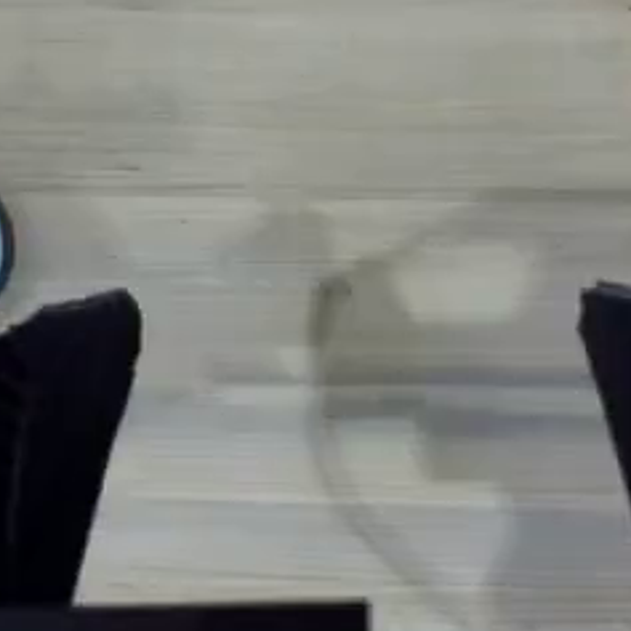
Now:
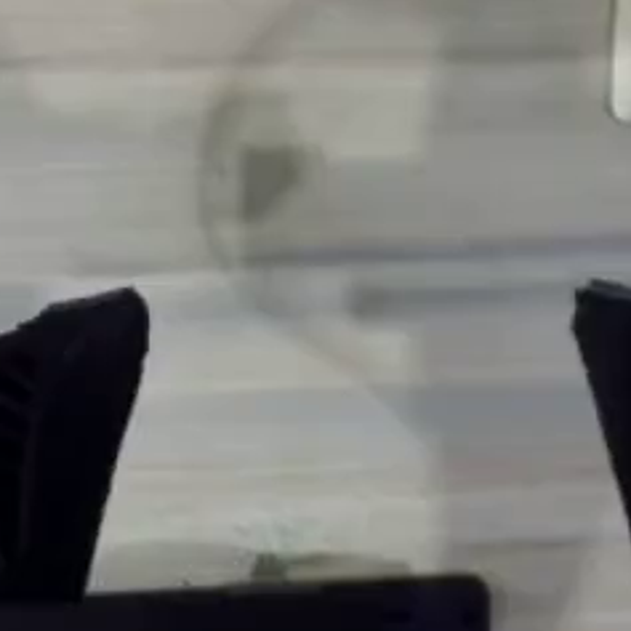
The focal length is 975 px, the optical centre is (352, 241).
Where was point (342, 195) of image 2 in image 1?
[456, 319]
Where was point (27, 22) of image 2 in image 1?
[189, 156]
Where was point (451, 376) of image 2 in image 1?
[556, 502]
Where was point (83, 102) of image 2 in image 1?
[230, 225]
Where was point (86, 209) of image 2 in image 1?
[224, 321]
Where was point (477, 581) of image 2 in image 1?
out of view
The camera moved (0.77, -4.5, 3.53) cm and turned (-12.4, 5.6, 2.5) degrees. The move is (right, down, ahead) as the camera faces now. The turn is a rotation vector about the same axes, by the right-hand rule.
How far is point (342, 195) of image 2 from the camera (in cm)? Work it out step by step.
Same point in image 1: (456, 319)
Lens distortion: small
With the camera's turn undone = (456, 319) rotated by (12.4, -5.6, -2.5) degrees = (359, 104)
Disparity in y = 104 − 195 = -91 px
Pixels from centre = 104 − 241 = -137 px
Depth = (focal length × move down − pixels from centre × move ahead) ÷ disparity = (975 × (-4.5) − (-137) × 3.53) ÷ (-91) = (-4387.5 − (-483.61)) ÷ (-91) = -3903.89 ÷ (-91) = 42.9 cm
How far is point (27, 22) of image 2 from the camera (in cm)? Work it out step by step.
Same point in image 1: (189, 156)
Lens distortion: small
With the camera's turn undone = (189, 156) rotated by (12.4, -5.6, -2.5) degrees = (71, -59)
Disparity in y = -59 − 22 = -81 px
Pixels from centre = -59 − 241 = -300 px
Depth = (focal length × move down − pixels from centre × move ahead) ÷ disparity = (975 × (-4.5) − (-300) × 3.53) ÷ (-81) = (-4387.5 − (-1059)) ÷ (-81) = -3328.5 ÷ (-81) = 41.1 cm
